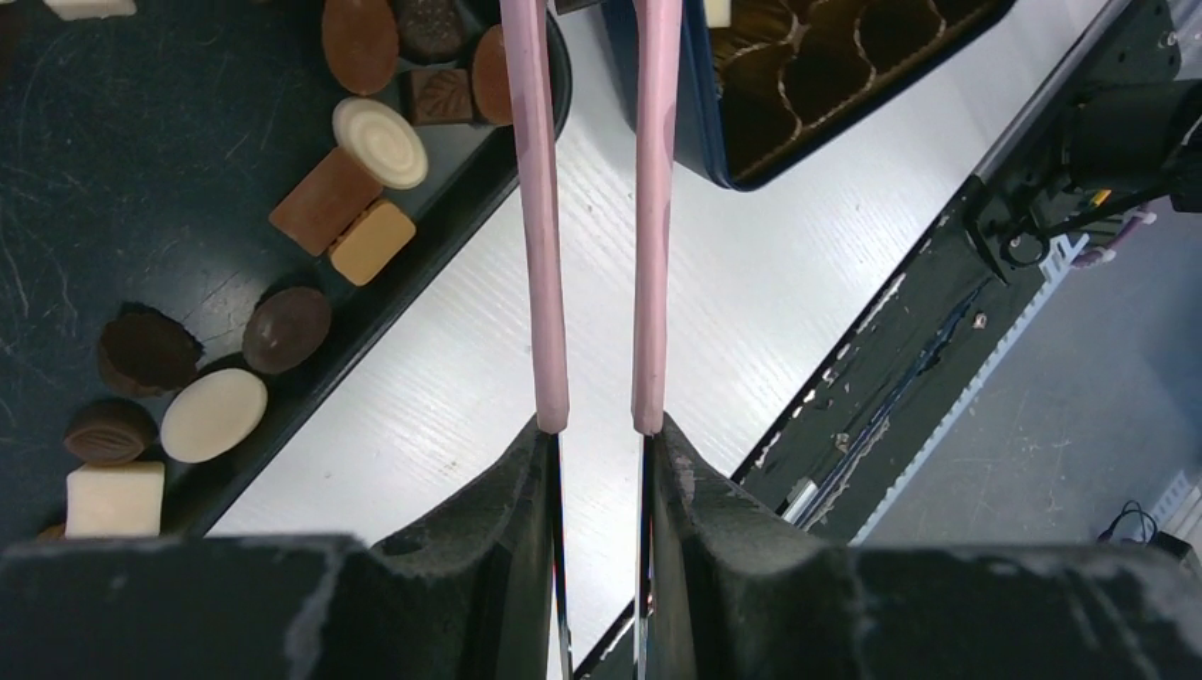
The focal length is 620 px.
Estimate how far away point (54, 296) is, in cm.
20.7
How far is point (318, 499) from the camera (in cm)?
26.3
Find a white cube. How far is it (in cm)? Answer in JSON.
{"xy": [114, 495], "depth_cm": 21.6}
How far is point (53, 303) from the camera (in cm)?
20.7
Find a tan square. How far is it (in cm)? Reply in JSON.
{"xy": [382, 230], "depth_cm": 22.7}
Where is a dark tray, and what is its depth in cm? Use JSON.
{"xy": [169, 102], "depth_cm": 20.6}
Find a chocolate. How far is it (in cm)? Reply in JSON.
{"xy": [289, 319], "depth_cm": 22.3}
